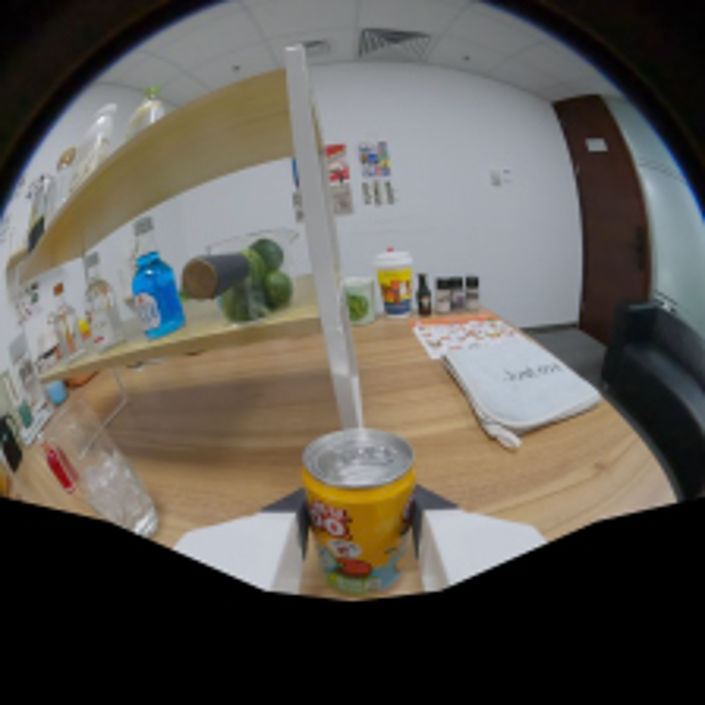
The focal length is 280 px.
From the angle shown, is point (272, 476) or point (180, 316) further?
point (272, 476)

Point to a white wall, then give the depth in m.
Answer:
[473, 206], 1.701 m

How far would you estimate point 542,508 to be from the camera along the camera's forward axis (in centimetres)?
15.9

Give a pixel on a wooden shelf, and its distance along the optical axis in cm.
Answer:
(174, 158), 15.7 cm

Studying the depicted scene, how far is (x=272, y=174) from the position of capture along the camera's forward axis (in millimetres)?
1584

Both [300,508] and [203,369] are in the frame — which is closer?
[300,508]

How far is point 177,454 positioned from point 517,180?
2.56 metres

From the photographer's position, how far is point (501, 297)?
2002 millimetres

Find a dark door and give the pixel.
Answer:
(605, 206)

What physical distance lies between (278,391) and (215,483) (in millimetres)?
180

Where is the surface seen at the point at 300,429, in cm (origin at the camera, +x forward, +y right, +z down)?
(31.1, -6.1, 8.8)

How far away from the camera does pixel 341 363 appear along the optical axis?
0.17 m

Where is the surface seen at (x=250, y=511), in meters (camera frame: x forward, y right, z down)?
(0.206, -0.092, 0.142)

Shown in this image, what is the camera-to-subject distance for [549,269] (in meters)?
1.89

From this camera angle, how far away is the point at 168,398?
411mm

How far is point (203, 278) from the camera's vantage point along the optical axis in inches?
4.01

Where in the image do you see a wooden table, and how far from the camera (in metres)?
[520,457], 0.217 metres

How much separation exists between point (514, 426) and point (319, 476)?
0.755 ft

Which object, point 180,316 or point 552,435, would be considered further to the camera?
point 552,435

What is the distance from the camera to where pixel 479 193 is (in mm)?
1656

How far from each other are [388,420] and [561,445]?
20.2 cm
